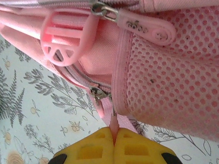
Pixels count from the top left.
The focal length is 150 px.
Distance between the pink plastic buckle at column 60, row 39 and the zip slider at column 98, row 92 please
About 3.9 centimetres apart.
What's the depth to the zip slider at column 98, row 92?
About 9.7 centimetres.
Give me the depth of the pink plastic buckle at column 60, row 39.
It's about 8.7 centimetres away.
